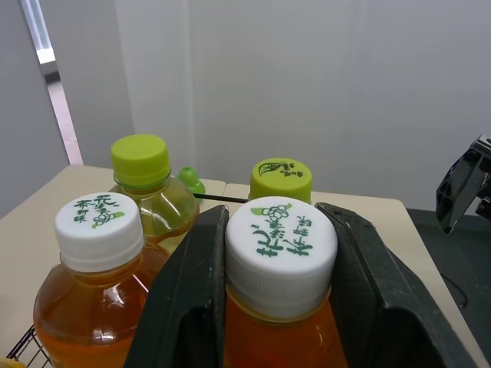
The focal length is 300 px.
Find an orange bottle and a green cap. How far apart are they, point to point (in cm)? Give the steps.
Orange bottle: at (90, 298), depth: about 11.6 cm
Green cap: at (275, 176), depth: about 13.0 cm
Offset across the image: about 8.7 cm
Depth offset = 13.0 - 11.6 = 1.4 cm
Total distance = sqrt(offset across the image^2 + depth offset^2) = sqrt(8.7^2 + 1.4^2) = 8.8 cm
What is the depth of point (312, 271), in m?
0.071
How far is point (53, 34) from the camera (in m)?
0.699
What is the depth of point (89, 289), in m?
0.117
